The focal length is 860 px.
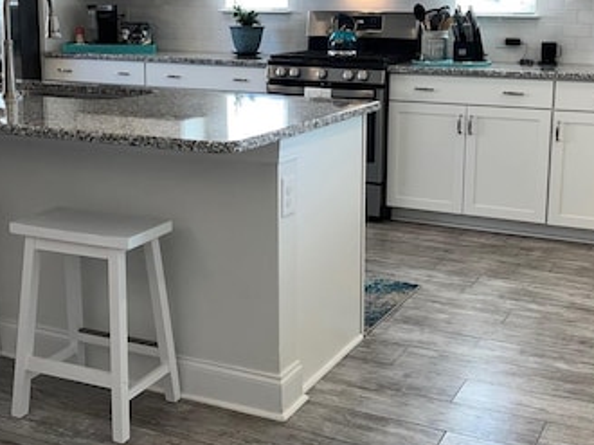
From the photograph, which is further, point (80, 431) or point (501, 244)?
point (501, 244)

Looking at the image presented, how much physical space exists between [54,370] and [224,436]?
0.54 metres

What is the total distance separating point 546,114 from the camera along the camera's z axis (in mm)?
4377

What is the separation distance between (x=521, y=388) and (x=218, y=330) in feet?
3.34

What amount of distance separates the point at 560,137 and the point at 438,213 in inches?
32.6

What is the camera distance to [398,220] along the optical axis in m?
4.97

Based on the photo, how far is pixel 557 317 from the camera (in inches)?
137

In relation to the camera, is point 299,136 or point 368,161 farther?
point 368,161

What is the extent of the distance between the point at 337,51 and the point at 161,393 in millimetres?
2911

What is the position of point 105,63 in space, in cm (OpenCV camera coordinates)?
(-124, -102, 550)

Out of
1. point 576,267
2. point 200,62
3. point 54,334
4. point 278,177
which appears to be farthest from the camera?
point 200,62

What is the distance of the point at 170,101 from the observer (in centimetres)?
295

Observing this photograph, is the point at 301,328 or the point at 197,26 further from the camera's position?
the point at 197,26

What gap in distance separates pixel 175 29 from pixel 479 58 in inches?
86.6

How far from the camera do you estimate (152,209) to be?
2736mm

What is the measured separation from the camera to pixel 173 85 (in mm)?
5300

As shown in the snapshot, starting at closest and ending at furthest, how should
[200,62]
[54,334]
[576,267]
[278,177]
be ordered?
1. [278,177]
2. [54,334]
3. [576,267]
4. [200,62]

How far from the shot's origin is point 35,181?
294 centimetres

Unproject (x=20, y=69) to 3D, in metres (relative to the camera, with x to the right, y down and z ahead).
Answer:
(-1.79, -0.99, 5.53)

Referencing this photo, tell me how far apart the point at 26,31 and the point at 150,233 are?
3.58 m

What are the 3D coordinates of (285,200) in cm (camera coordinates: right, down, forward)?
(-3, -7, 256)

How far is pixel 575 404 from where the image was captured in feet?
9.08

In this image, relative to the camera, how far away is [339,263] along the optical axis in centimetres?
302
